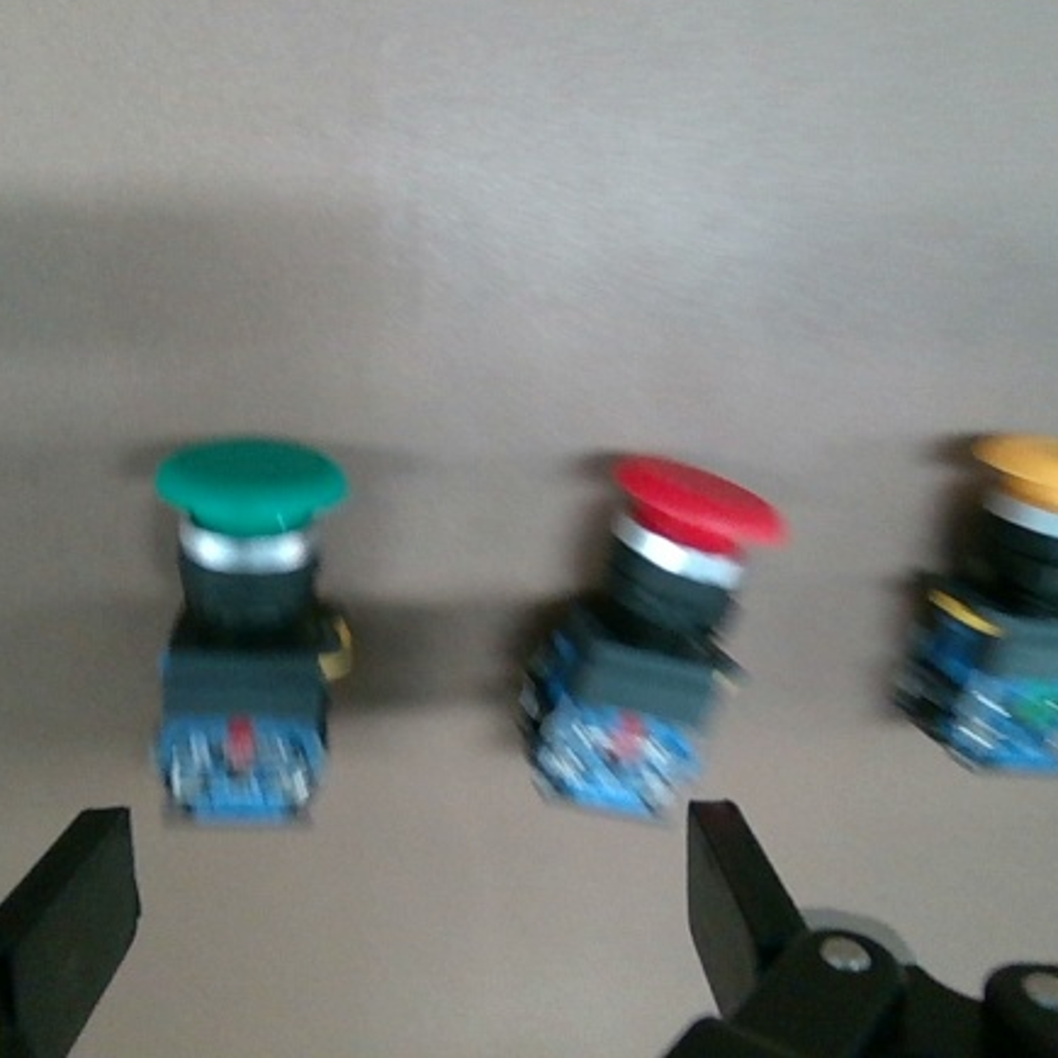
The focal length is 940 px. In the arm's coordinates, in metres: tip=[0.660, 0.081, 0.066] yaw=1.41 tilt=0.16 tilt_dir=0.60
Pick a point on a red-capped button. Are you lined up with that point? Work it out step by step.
Red-capped button: pixel (662, 633)
Spot straight below the gripper: (394, 660)
Gap right in the image ≈ 0.059 m
Gap up in the image ≈ 0.014 m
Image right, in the arm's axes = (cos(yaw), sin(yaw)) = (cos(1.41), sin(1.41)) = (0.160, 0.987)
Image up, in the arm's axes = (-sin(yaw), cos(yaw)) = (-0.987, 0.160)
Move = gap right × image right + gap up × image up = 0.059 × (0.160, 0.987) + 0.014 × (-0.987, 0.160) = (-0.004, 0.060) m
Target = tip + move = (0.660, 0.081) + (-0.004, 0.060) = (0.656, 0.141) m
Distance to move = √((-0.004)² + 0.060²) = 0.060 m
Lined up (within 0.02 m)? 0.060 ≥ 0.02, so no
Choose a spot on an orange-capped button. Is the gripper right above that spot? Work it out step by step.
Orange-capped button: pixel (1039, 606)
Spot straight below the gripper: (394, 660)
Gap right in the image ≈ 0.153 m
Gap up in the image ≈ 0.014 m
Image right, in the arm's axes = (cos(yaw), sin(yaw)) = (cos(1.41), sin(1.41)) = (0.160, 0.987)
Image up, in the arm's axes = (-sin(yaw), cos(yaw)) = (-0.987, 0.160)
Move = gap right × image right + gap up × image up = 0.153 × (0.160, 0.987) + 0.014 × (-0.987, 0.160) = (0.011, 0.153) m
Target = tip + move = (0.660, 0.081) + (0.011, 0.153) = (0.671, 0.234) m
Distance to move = √(0.011² + 0.153²) = 0.153 m
Lined up (within 0.02 m)? 0.153 ≥ 0.02, so no
